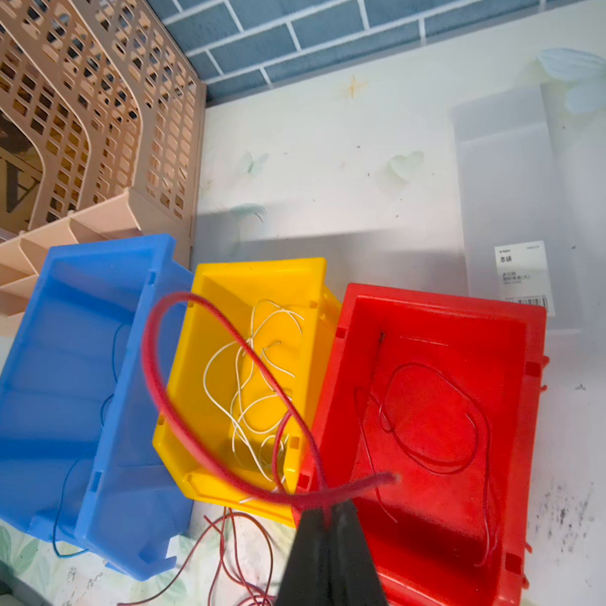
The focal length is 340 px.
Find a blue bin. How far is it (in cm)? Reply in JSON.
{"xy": [101, 285], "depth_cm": 35.3}
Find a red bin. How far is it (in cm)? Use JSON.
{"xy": [431, 388], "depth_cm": 27.1}
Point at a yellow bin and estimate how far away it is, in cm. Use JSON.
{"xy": [280, 291], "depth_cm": 30.1}
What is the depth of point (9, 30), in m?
0.339
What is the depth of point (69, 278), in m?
0.333
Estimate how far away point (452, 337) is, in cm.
25.2
